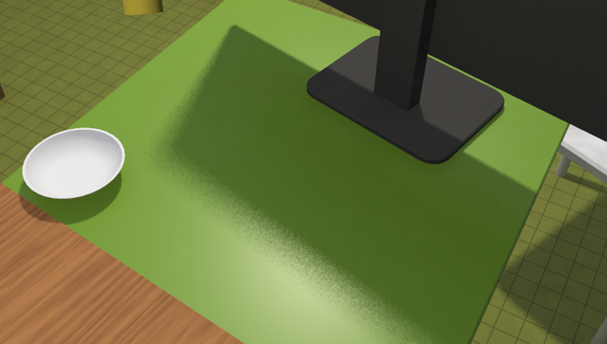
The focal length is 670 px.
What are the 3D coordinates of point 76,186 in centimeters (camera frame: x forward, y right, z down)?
(76.4, -25.7, 1.7)

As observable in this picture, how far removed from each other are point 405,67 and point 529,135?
0.586 ft

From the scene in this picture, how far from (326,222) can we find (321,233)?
1.6 centimetres

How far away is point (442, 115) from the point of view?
0.845 metres

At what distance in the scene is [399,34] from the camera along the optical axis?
0.789 meters

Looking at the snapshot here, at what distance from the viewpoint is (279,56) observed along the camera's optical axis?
3.100 feet

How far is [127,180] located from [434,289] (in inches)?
14.45

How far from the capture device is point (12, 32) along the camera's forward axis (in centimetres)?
229.1

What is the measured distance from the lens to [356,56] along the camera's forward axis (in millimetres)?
929

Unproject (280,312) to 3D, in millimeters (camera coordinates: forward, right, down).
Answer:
(657, -22, 137)

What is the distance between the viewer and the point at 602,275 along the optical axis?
1.616 meters

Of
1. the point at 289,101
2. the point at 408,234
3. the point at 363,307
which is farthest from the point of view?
the point at 289,101

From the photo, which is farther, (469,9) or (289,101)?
(289,101)

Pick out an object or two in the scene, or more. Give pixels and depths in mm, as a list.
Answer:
- bowl (74,163): 789 mm

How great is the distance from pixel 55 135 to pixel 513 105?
573 mm

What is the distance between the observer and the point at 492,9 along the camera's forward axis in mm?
715

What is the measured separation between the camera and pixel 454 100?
86.6 cm

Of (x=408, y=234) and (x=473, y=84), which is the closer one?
(x=408, y=234)
